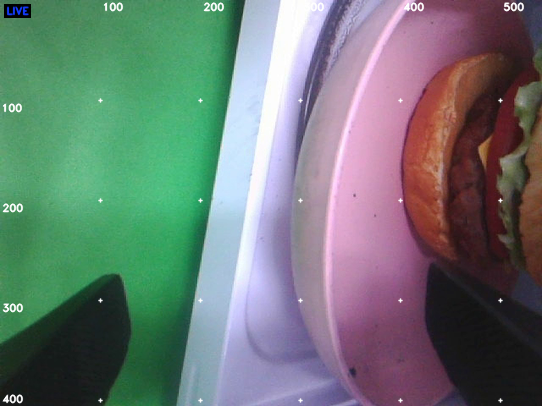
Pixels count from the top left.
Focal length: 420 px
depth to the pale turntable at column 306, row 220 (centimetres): 14.5
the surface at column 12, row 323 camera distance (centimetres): 15.7
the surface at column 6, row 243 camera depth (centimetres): 15.2
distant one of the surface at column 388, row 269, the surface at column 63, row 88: surface at column 388, row 269
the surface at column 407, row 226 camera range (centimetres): 22.5
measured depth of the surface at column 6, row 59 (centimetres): 14.4
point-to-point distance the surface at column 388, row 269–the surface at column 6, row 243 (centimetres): 17.0
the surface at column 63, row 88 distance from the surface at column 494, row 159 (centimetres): 16.9
